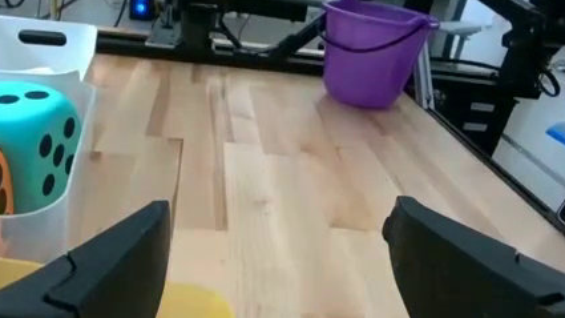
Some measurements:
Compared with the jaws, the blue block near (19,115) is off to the left.
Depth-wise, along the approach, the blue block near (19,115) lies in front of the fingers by 183 millimetres.
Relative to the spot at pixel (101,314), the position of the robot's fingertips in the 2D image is higher.
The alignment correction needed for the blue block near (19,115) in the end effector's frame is 161 millimetres left and 28 millimetres down.
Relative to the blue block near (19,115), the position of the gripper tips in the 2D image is lower.
